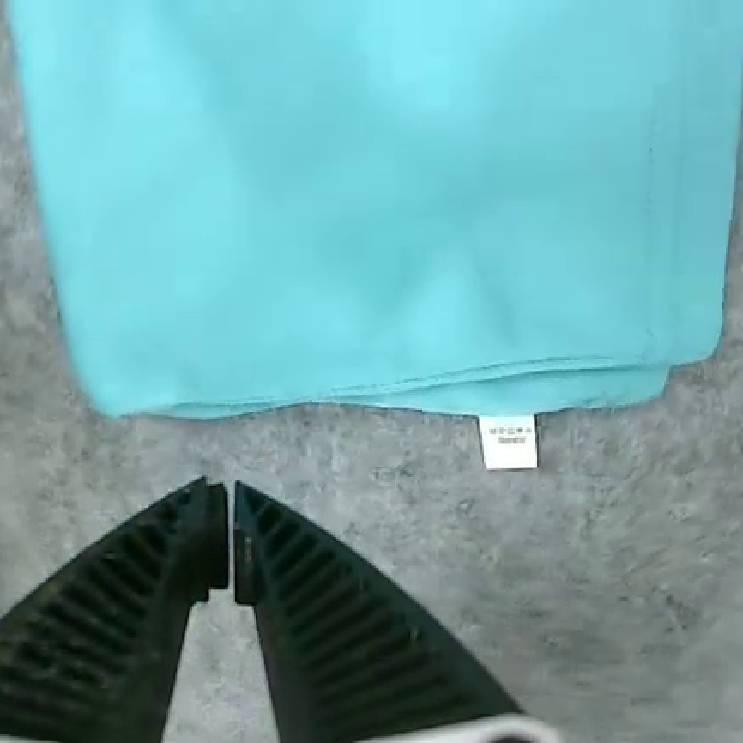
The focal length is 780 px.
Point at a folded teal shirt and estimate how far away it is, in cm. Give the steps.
Location: (371, 191)
Edge pixels: (40, 209), (731, 209)
Apparent span = 731 - 40 = 691 px
True span ≈ 16.7 cm
Depth = focal length · true span / apparent span = 780 · 16.7 / 691 = 18.9 cm
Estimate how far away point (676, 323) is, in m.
0.19
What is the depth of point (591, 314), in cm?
19.0
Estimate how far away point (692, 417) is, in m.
0.23
